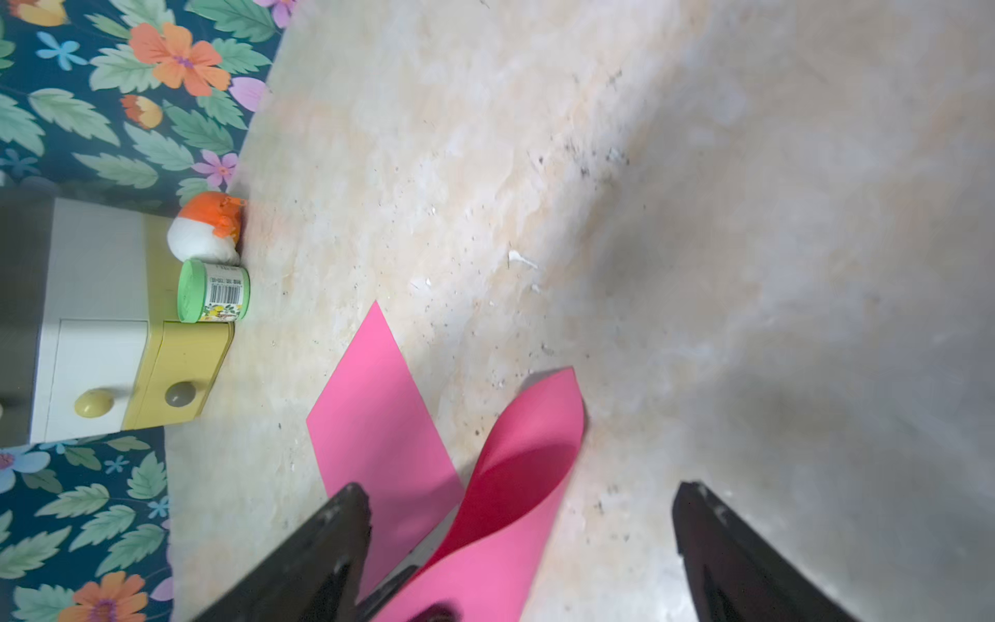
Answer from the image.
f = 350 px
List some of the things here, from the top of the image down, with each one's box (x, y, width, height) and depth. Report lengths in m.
- orange and white toy: [167, 191, 79, 74], 0.411 m
- green plastic jar: [177, 259, 73, 64], 0.391 m
- pink paper sheet: [307, 303, 156, 296], 0.253 m

